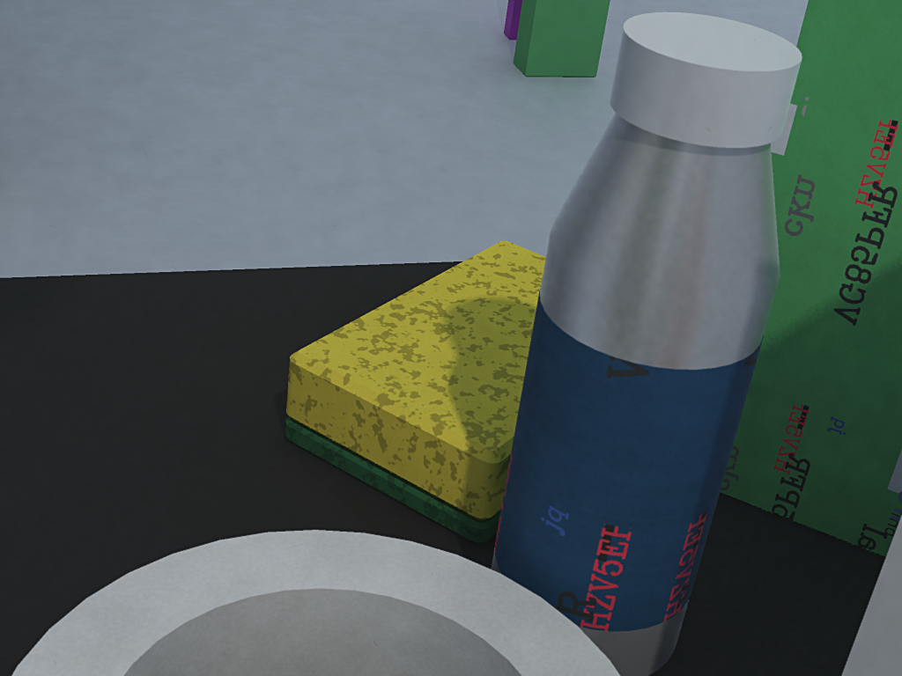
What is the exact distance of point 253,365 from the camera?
35.1cm

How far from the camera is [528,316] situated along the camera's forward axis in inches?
13.38

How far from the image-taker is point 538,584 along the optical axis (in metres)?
0.256

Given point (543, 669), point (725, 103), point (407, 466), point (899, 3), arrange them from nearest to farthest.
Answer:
point (725, 103) → point (543, 669) → point (899, 3) → point (407, 466)

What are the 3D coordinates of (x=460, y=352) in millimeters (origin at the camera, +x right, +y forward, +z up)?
(2, 320, -4)

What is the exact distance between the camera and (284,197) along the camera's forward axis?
2.018m

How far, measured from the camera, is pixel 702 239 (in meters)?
0.216

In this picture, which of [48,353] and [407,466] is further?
[48,353]

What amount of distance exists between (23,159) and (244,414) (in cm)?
182.6

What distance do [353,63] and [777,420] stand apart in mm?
2371

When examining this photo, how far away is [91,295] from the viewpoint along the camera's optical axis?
0.373m

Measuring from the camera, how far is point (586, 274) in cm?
22.3

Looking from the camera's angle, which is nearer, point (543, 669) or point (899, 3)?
point (543, 669)

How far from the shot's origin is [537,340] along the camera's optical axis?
0.791 ft

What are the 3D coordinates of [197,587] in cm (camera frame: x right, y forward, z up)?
(-4.7, 23.9, -4.6)

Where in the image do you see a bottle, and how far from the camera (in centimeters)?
(648, 334), 22.2 centimeters

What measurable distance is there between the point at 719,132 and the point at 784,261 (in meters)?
0.090

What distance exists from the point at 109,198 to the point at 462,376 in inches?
67.92
